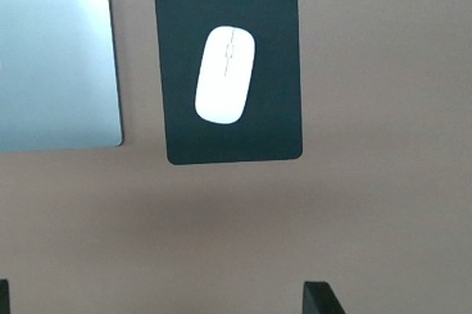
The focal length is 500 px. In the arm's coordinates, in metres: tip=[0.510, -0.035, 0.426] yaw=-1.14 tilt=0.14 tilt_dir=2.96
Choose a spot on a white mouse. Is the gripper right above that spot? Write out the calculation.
White mouse: at (226, 68)
Going straight down, the gripper lands at: (210, 83)
Offset right in the picture ≈ 0.019 m
Offset up in the picture ≈ 0.018 m
Picture right, in the arm's axes = (cos(yaw), sin(yaw)) = (cos(-1.14), sin(-1.14)) = (0.418, -0.909)
Picture up, in the arm's axes = (-sin(yaw), cos(yaw)) = (0.909, 0.418)
Move = offset right * picture right + offset up * picture up = 0.019 * (0.418, -0.909) + 0.018 * (0.909, 0.418) = (0.024, -0.010) m
Goal = tip + move = (0.510, -0.035) + (0.024, -0.010) = (0.534, -0.045) m
Distance to move = sqrt(0.024^2 + (-0.010)^2) = 0.026 m
Lined up (within 0.02 m)? 0.026 >= 0.02, so no
